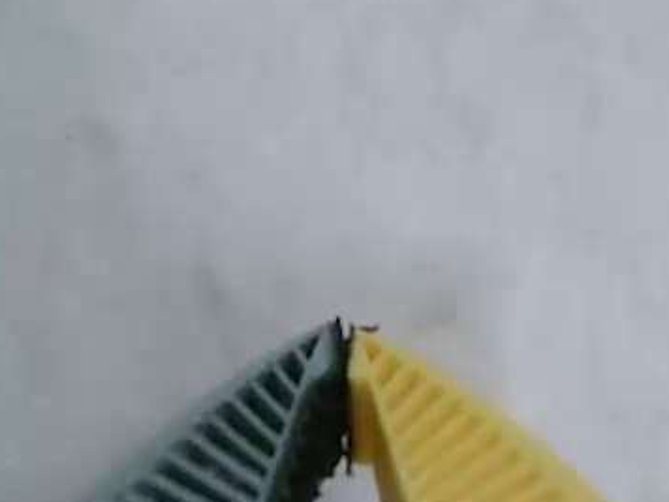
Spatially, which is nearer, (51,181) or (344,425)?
(344,425)

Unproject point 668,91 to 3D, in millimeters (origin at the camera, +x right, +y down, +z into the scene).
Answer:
(56, -27, 138)

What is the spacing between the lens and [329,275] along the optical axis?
0.142 m

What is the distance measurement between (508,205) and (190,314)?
5.6 cm

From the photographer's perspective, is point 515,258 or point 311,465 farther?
point 515,258

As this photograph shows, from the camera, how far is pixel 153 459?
99 mm

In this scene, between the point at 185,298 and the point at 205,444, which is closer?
the point at 205,444

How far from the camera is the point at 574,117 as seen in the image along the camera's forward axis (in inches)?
5.49

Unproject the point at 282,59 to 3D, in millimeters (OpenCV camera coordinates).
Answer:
(-9, -33, 147)

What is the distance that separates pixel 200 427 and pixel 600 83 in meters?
0.086

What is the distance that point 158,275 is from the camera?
0.146 metres

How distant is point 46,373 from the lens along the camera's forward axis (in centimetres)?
14.6

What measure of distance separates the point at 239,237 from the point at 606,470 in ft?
0.231

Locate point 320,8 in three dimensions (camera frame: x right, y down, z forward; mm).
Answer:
(-2, -42, 147)

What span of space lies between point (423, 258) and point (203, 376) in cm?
4.1

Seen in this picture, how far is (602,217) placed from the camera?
137 millimetres

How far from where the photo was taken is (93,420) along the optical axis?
0.474ft

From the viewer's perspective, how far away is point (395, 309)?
0.140 m

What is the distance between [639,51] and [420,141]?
4.0 cm

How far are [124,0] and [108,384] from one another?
2.61 inches

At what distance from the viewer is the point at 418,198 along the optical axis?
0.141 m
